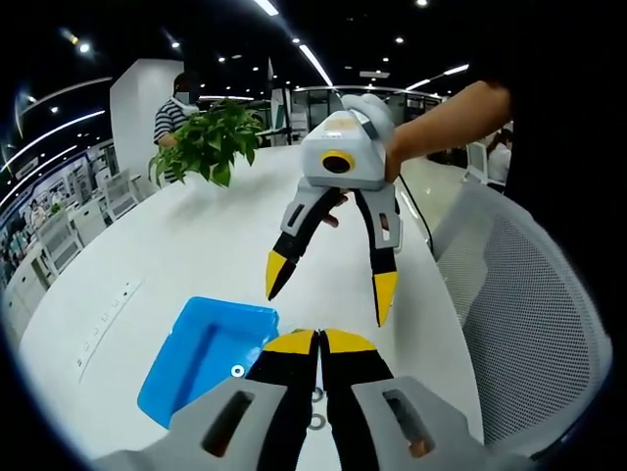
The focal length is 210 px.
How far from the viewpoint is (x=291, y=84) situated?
4549mm

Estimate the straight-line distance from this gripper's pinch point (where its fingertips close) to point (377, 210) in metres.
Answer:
0.124

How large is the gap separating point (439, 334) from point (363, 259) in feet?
0.607

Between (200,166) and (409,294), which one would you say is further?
(200,166)

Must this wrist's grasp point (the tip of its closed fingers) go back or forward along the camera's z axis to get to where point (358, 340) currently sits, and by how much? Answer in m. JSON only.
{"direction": "back", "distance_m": 0.023}

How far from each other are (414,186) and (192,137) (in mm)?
3134

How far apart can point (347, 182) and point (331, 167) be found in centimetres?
2.8

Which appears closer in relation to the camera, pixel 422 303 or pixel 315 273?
pixel 422 303

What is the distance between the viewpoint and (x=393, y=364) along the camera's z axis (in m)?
0.193

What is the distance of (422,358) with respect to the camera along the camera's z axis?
19.2 centimetres

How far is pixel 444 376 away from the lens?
16.5cm

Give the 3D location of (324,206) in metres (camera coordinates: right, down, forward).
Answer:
(0.007, -0.032, 0.213)

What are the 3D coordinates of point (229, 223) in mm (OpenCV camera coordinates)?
(-228, -36, 501)

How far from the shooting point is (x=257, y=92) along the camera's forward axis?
164.75 inches

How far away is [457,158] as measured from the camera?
3.947 m

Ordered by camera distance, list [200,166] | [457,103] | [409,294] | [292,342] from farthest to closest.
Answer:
[200,166] > [409,294] > [457,103] > [292,342]

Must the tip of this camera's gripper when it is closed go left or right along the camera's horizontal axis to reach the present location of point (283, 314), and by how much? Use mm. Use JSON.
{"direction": "left", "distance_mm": 50}

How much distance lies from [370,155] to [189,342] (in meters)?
0.283

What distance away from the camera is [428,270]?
32.0 centimetres

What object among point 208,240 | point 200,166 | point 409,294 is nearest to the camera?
point 409,294

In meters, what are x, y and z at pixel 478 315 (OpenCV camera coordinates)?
(0.237, 0.115, 0.220)

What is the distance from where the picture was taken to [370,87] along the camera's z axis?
4.623 metres

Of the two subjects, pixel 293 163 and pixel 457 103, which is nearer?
pixel 457 103

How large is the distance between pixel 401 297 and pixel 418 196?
2740 millimetres

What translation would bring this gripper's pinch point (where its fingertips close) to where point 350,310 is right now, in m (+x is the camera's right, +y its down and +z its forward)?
(0.041, 0.041, 0.152)

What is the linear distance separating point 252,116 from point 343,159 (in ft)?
2.129

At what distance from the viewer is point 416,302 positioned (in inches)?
10.46
